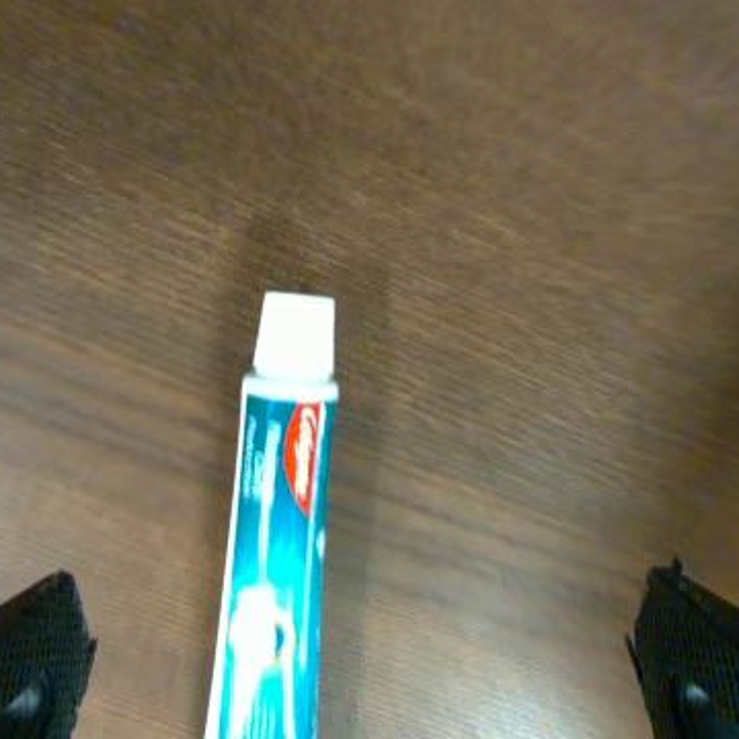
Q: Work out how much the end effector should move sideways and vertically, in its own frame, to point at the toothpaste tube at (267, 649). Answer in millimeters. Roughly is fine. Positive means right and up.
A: (-21, -50)
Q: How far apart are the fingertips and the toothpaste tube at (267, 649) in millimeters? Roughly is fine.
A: 65
